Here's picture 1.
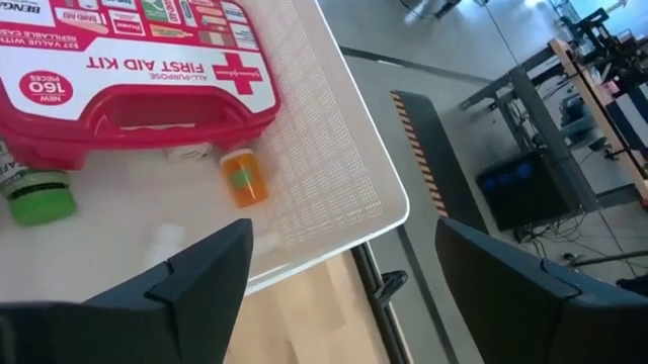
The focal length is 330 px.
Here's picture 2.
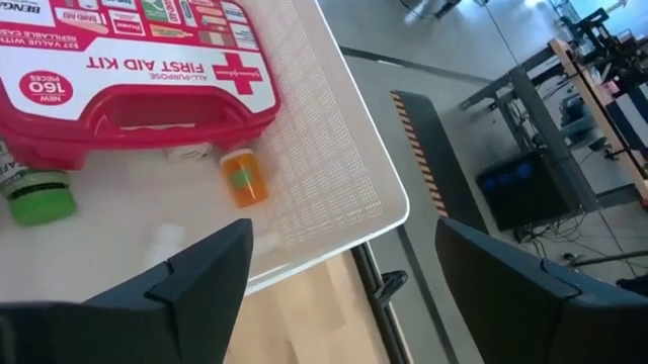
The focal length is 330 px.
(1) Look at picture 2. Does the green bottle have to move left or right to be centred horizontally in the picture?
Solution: Right.
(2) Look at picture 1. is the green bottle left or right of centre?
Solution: Left.
